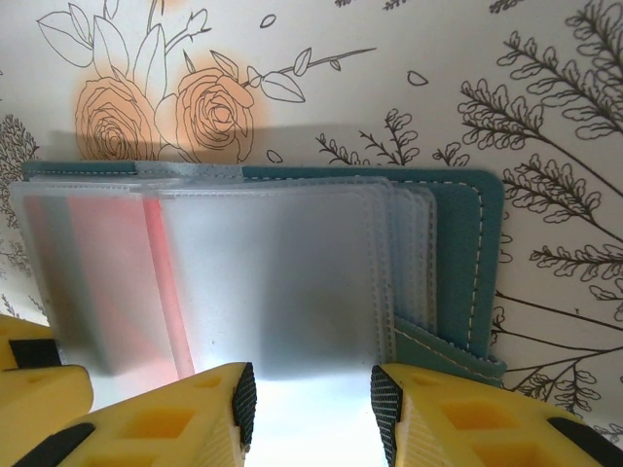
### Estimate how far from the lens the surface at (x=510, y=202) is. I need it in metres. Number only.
0.073

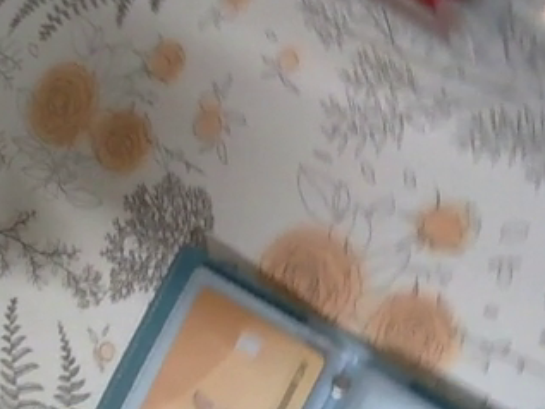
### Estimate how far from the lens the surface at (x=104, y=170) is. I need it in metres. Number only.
0.294

